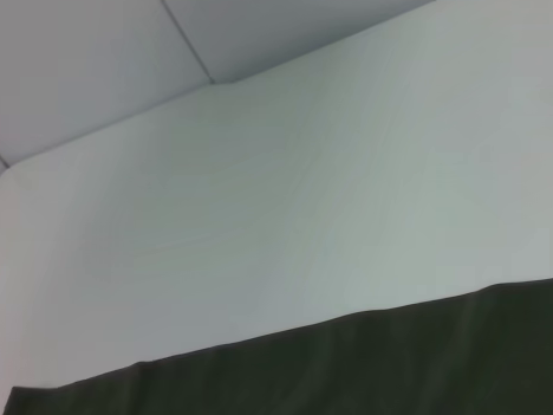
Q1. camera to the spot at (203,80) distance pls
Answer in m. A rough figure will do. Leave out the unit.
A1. 0.97

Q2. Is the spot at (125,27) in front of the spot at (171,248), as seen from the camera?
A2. No.

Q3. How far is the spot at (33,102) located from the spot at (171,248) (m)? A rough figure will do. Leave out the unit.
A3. 0.49

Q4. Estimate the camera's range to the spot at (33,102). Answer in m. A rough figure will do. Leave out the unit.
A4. 1.06

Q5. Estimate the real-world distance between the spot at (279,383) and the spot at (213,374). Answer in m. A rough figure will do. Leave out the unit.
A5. 0.06

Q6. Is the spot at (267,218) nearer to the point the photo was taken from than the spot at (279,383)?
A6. No.

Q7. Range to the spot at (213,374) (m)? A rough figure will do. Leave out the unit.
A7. 0.51

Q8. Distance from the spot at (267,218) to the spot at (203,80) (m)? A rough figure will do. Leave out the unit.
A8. 0.39

